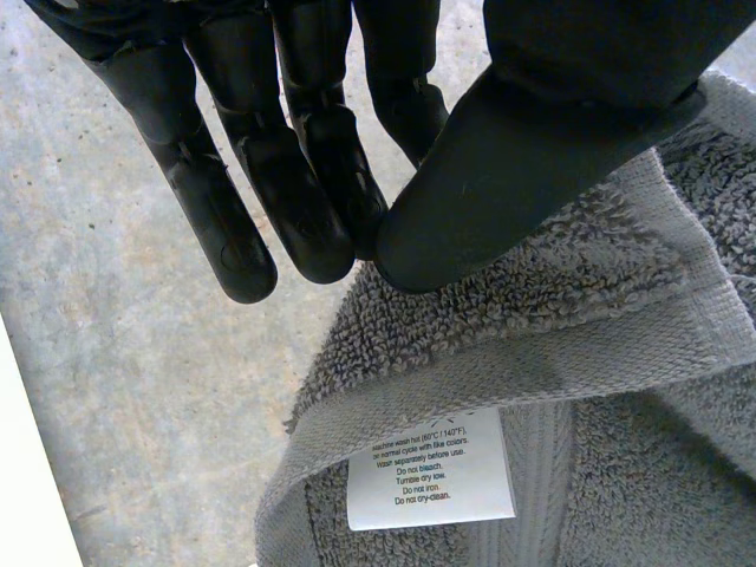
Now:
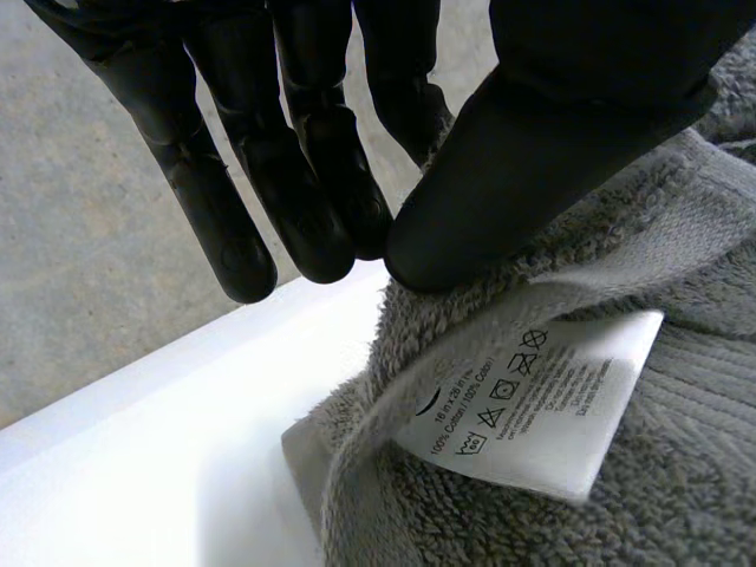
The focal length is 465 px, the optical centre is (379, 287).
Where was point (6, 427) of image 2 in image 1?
out of view
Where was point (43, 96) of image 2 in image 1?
[253, 330]
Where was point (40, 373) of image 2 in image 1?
[214, 552]
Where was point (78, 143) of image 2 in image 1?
[271, 364]
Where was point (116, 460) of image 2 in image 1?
out of view
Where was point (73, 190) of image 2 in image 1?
[262, 400]
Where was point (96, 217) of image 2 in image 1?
[274, 422]
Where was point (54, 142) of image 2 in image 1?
[255, 363]
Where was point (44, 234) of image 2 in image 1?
[236, 434]
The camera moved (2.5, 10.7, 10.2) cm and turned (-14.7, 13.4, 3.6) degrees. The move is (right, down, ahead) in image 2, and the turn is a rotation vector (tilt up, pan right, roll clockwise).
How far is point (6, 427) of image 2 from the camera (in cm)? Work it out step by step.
Same point in image 1: out of view, so can't triangulate
Depth ≈ 46.1 cm
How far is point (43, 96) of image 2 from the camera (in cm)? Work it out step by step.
Same point in image 1: (253, 330)
Lens distortion: small
Corrected for the turn = (253, 330) rotated by (14.7, -13.4, -3.6) degrees = (123, 220)
Disparity in y = 220 - 96 = 124 px
Pixels from centre = 220 - 287 = -67 px
Depth = (focal length × move down - pixels from centre × move ahead) / disparity = (465 × 10.7 - (-67) × 10.2) / 124 = (4975.5 - (-683.4)) / 124 = 5658.9 / 124 = 45.6 cm
